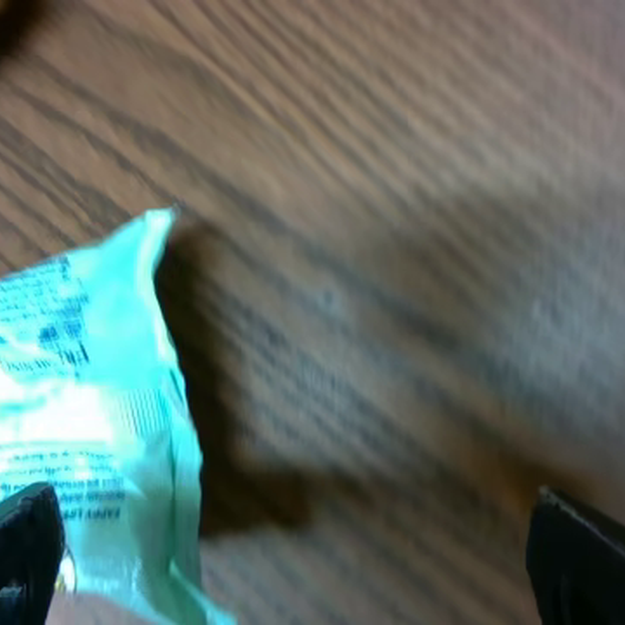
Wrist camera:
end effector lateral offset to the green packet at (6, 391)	left 6.0 centimetres
